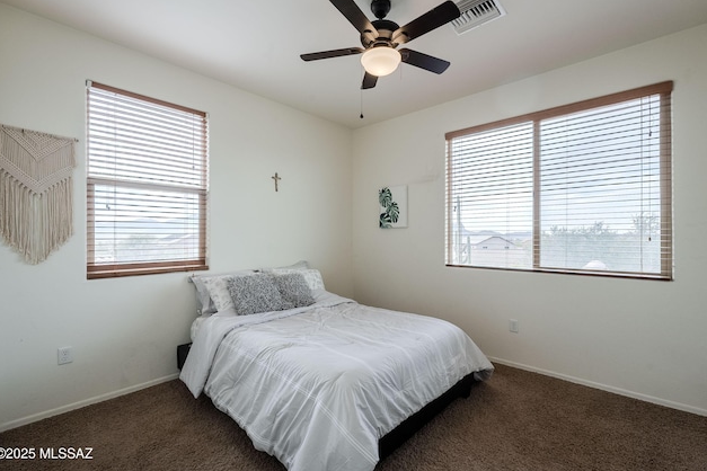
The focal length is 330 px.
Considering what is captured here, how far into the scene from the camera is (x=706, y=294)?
230 centimetres

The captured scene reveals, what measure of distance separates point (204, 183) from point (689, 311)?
399 cm

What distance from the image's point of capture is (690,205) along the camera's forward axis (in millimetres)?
2354

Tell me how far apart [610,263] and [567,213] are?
1.68 feet

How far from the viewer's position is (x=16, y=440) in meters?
2.03

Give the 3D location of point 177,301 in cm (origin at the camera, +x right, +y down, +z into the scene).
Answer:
(-153, 57, 290)

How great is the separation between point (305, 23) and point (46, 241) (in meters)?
2.32

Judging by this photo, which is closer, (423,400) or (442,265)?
(423,400)

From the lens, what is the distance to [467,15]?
2162 millimetres

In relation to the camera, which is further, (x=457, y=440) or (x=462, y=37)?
(x=462, y=37)

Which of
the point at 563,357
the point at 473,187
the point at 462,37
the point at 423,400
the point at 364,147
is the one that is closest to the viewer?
the point at 423,400

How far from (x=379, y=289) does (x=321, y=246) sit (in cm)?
91

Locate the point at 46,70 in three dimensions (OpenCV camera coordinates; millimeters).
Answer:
(-2115, -1139, 2308)

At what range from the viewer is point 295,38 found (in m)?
2.46

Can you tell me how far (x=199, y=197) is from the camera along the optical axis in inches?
122

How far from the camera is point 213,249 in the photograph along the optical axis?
3.13 metres

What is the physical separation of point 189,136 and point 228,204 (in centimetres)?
69

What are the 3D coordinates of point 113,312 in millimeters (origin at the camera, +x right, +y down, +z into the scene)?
(-1846, 594, 2573)

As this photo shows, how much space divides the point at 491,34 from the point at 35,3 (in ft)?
9.96

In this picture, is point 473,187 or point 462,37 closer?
point 462,37

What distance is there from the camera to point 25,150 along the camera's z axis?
2212 mm

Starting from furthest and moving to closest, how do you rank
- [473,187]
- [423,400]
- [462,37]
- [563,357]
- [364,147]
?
[364,147] → [473,187] → [563,357] → [462,37] → [423,400]

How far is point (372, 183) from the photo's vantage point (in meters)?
4.29
